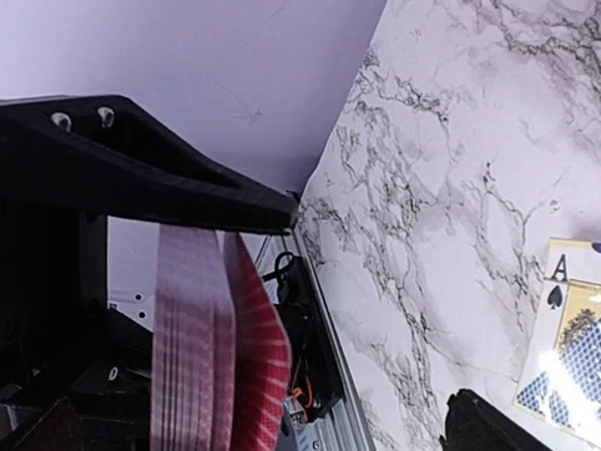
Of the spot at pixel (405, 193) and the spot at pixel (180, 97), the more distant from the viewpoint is the spot at pixel (180, 97).
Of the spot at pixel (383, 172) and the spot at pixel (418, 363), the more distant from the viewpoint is the spot at pixel (383, 172).
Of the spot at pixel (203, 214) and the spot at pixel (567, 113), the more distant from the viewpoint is the spot at pixel (567, 113).
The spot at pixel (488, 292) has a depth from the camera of 25.6 centimeters.
